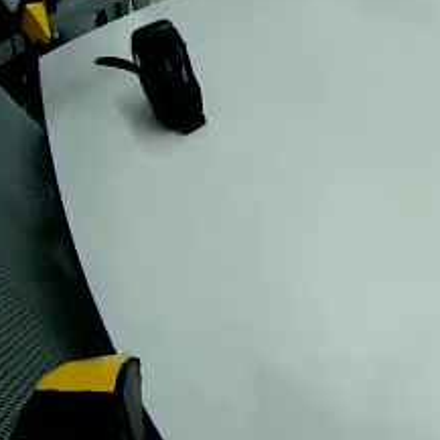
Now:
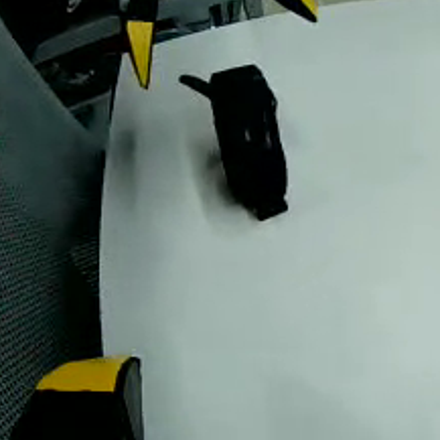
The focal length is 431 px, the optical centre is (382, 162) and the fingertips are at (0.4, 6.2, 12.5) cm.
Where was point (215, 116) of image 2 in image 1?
[138, 67]
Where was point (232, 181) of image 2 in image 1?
[158, 112]
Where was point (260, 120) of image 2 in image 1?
[177, 54]
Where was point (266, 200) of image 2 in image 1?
[188, 118]
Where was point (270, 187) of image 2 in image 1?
[190, 110]
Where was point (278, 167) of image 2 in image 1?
[195, 95]
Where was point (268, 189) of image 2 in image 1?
[189, 111]
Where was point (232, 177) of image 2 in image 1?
[157, 110]
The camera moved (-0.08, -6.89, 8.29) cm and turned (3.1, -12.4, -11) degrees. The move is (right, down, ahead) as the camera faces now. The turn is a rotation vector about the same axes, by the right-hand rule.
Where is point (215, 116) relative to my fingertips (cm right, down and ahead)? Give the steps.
In image 1: (138, 67)
Lens distortion: too large to triangulate
Estimated depth ~ 30.0 cm
Right of the camera ~ -12.3 cm
Down from the camera ~ -3.4 cm
Offset = (right, down, depth) - fingertips = (-12.3, -3.4, 30.0) - (0.4, 6.2, 12.5) = (-12.7, -9.6, 17.5) cm
If I closed now, would that point be between the fingertips? no
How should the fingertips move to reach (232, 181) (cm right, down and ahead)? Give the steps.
In image 1: (158, 112)
Lens distortion: too large to triangulate
Estimated depth ~ 31.1 cm
Right of the camera ~ -11.3 cm
Down from the camera ~ 1.4 cm
Offset = (right, down, depth) - fingertips = (-11.3, 1.4, 31.1) - (0.4, 6.2, 12.5) = (-11.7, -4.8, 18.6) cm
If I closed now, would that point be between the fingertips? no
